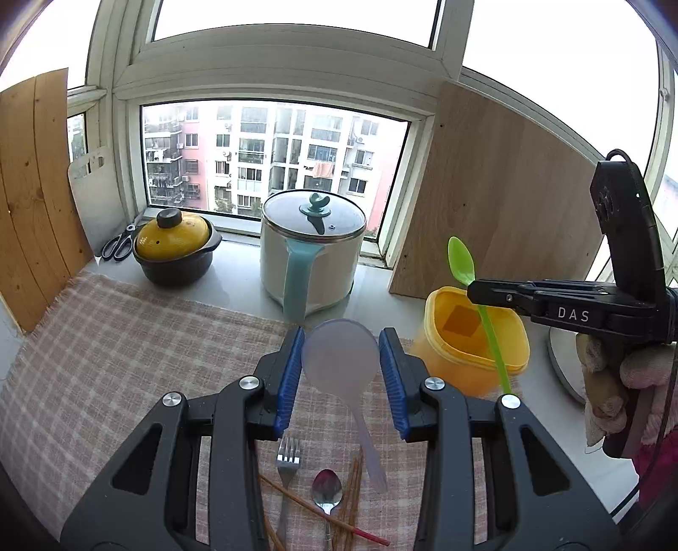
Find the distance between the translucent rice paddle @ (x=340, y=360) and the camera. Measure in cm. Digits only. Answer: 11.2
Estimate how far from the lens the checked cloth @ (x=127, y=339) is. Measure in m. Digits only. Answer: 0.297
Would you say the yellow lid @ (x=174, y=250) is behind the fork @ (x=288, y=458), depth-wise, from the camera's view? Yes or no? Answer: Yes.
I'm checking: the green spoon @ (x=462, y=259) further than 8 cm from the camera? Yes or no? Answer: Yes.
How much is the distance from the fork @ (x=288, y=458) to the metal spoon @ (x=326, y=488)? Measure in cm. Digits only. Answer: 5.5
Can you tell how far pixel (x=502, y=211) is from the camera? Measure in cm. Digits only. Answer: 41.7
